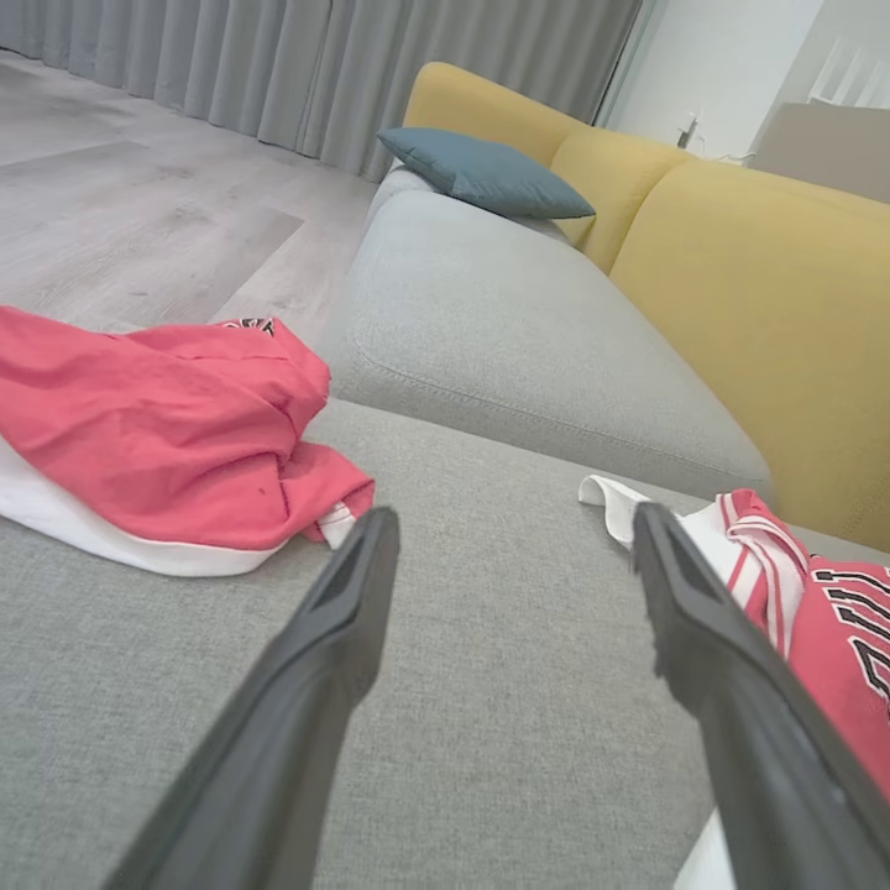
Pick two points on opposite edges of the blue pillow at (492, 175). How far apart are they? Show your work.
True size ~ 64.1 cm
Edge pixels: (380, 133), (593, 213)
Size in the image = sqrt((593 - 380)**2 + (213 - 133)**2) = 228 px
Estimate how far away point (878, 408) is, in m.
0.678
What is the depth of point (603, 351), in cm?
77.6
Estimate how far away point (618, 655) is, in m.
0.280
